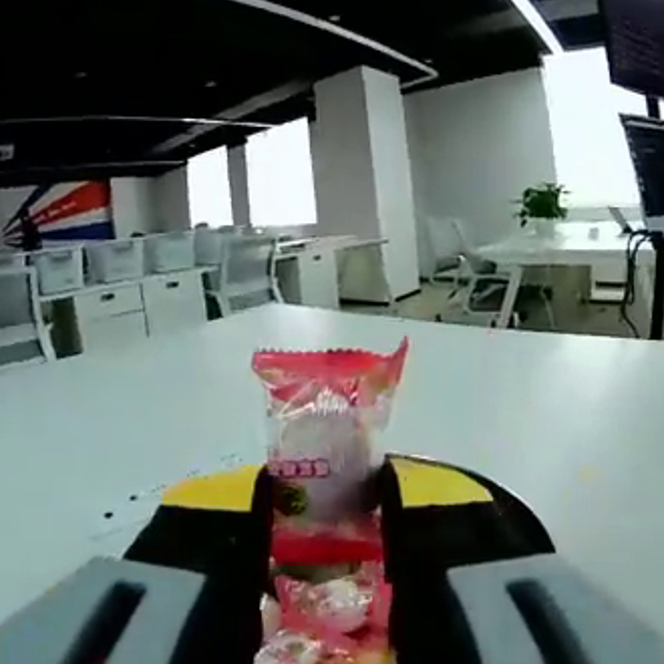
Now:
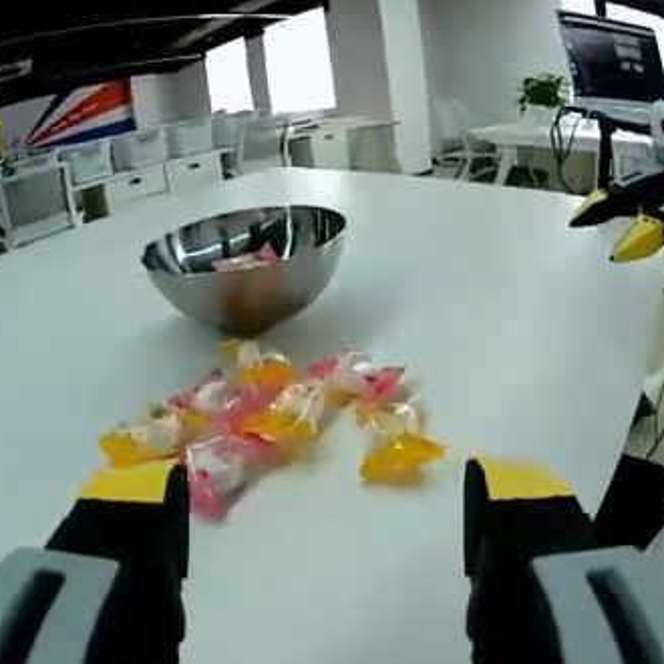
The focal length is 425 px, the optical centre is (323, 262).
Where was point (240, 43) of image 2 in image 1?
[222, 151]
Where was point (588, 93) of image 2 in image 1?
[657, 211]
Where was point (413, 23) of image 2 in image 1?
[400, 133]
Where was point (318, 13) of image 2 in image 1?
[302, 123]
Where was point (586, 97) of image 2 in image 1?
[655, 216]
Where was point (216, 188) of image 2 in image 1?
[205, 332]
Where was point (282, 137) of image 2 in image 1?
[269, 258]
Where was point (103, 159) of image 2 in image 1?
[74, 270]
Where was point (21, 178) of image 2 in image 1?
out of view
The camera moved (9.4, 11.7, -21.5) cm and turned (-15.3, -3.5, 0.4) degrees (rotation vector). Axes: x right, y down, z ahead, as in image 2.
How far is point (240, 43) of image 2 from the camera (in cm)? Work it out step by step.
Match in image 1: (222, 151)
Lens distortion: too large to triangulate
Estimated depth: about 565.4 cm
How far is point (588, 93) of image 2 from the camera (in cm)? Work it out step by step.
Match in image 1: (657, 211)
Lens distortion: too large to triangulate
Estimated depth: about 78.0 cm
